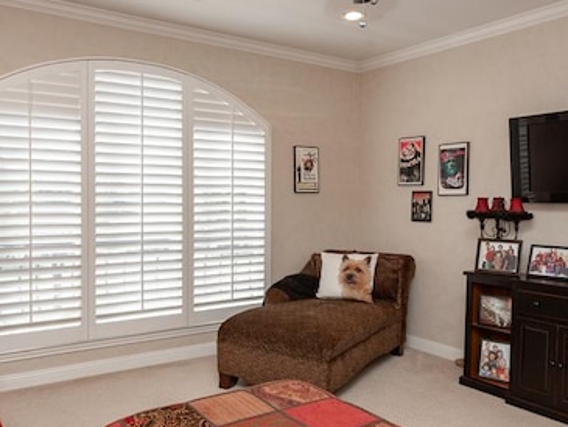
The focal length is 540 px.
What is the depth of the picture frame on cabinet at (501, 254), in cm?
396.5
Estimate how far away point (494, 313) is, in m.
3.805
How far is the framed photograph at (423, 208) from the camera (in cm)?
475.0
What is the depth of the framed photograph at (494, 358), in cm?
376.0
